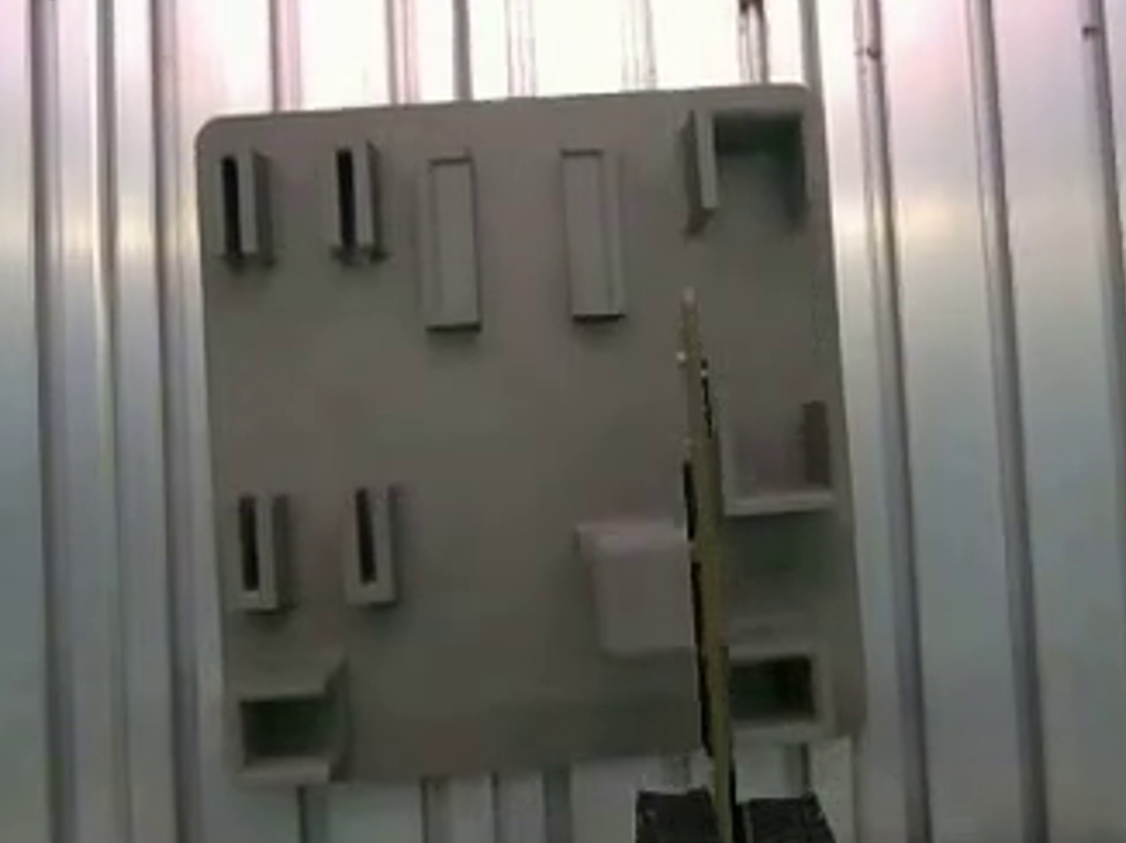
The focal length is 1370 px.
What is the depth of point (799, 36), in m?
0.470
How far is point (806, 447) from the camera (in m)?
0.443
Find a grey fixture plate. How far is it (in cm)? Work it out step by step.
Pixel: (443, 288)
Edge pixels: (502, 102), (547, 764)
Span in the image = sqrt((547 - 502)^2 + (764 - 102)^2) = 664 px
Physical span: about 21.6 cm
Depth = focal length * physical span / span in the image = 1370 * 21.6 / 664 = 44.6 cm
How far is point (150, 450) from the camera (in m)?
0.449
